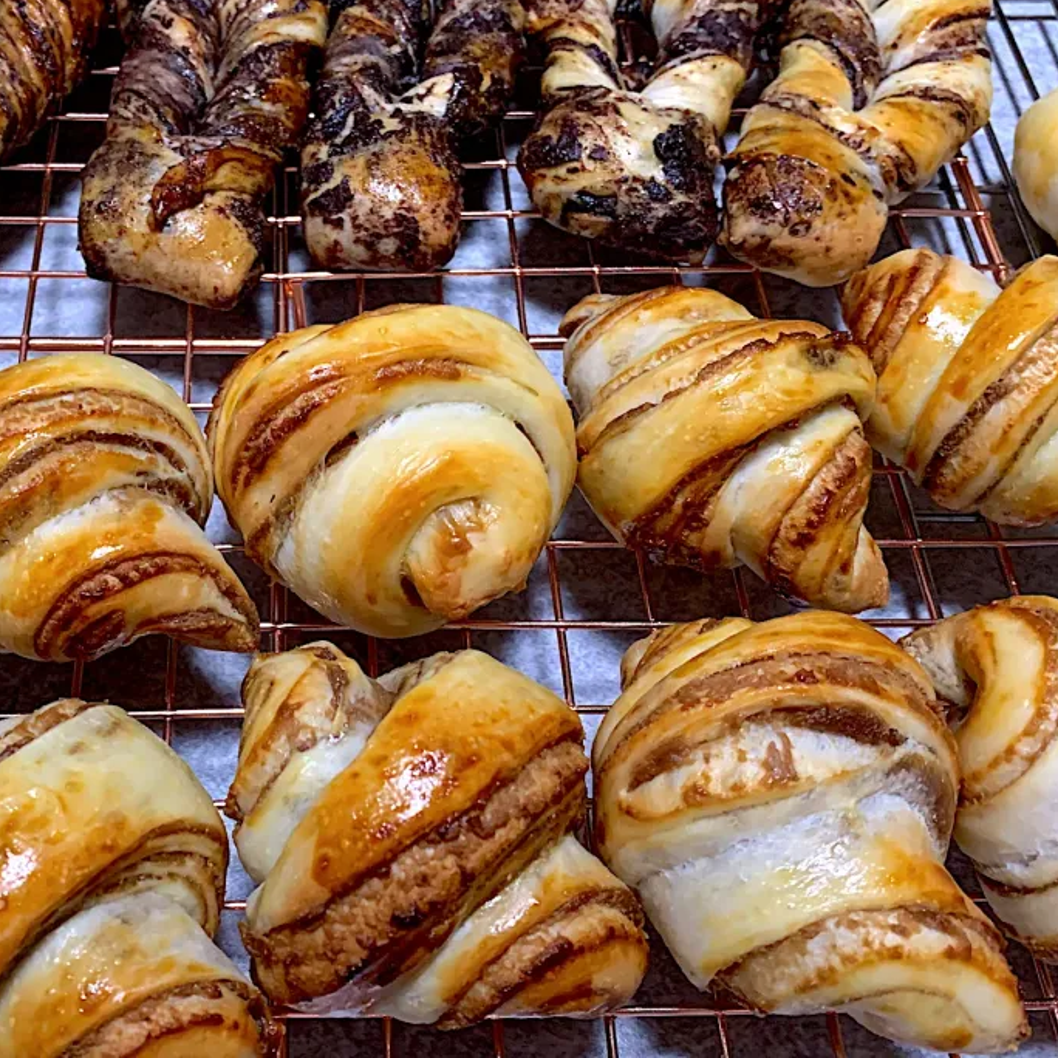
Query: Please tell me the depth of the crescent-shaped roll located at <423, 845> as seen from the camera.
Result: about 28.0 centimeters
